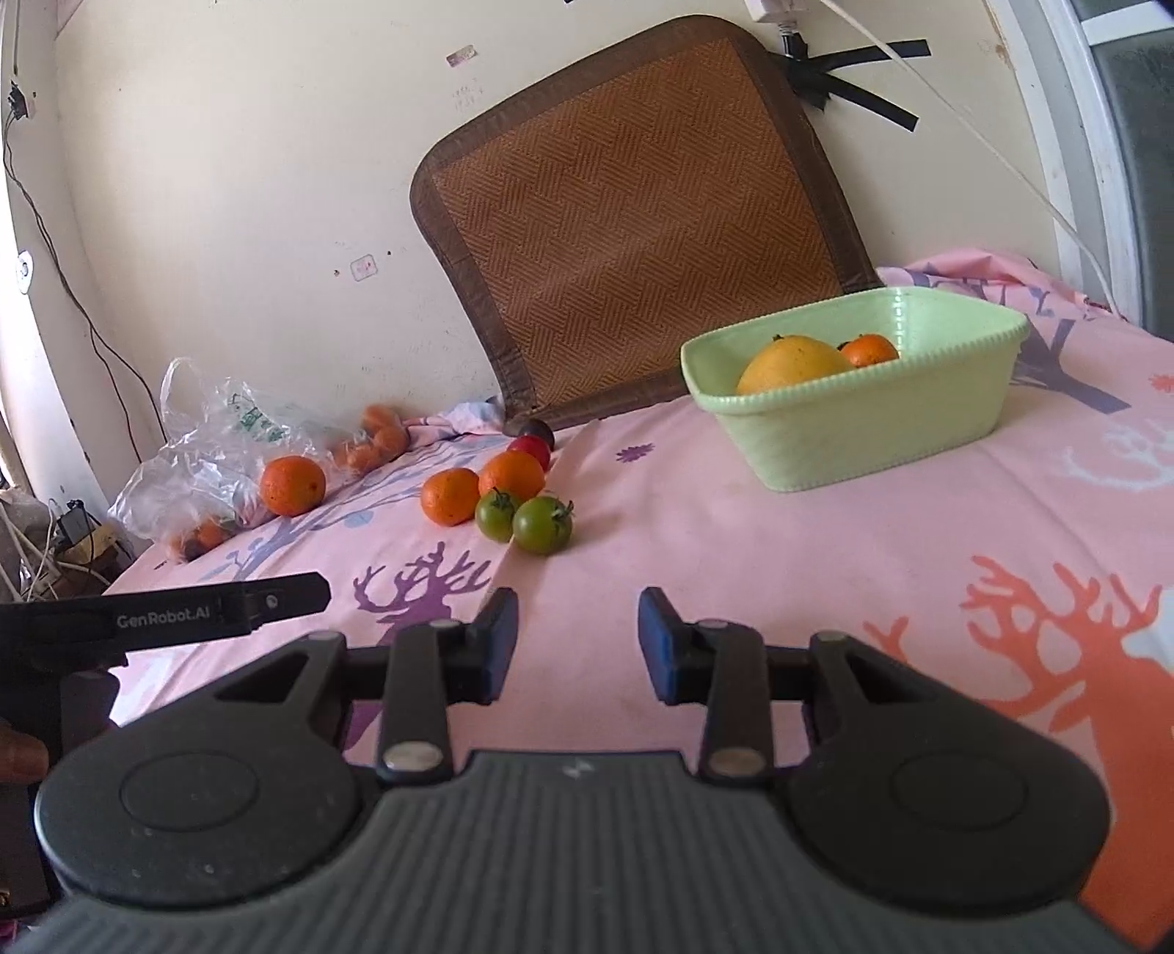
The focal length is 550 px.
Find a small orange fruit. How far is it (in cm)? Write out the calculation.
Location: (450, 494)
Opposite edges: (445, 470), (455, 524)
Apparent span = √((455 - 445)² + (524 - 470)²) = 55 px
Actual span ≈ 3.4 cm
Distance from the camera = focal length × actual span / apparent span = 550 × 3.4 / 55 = 34.0 cm
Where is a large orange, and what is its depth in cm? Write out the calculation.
Location: (511, 472)
Opposite edges: (482, 469), (544, 480)
Apparent span = √((544 - 482)² + (480 - 469)²) = 63 px
Actual span ≈ 3.6 cm
Distance from the camera = focal length × actual span / apparent span = 550 × 3.6 / 63 = 31.4 cm
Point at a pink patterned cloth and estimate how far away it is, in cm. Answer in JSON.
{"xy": [1012, 564], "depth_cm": 13.8}
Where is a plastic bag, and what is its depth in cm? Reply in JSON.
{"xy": [189, 498], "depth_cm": 52.9}
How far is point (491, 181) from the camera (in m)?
0.47
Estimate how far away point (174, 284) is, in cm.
61.7
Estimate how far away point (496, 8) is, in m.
0.40
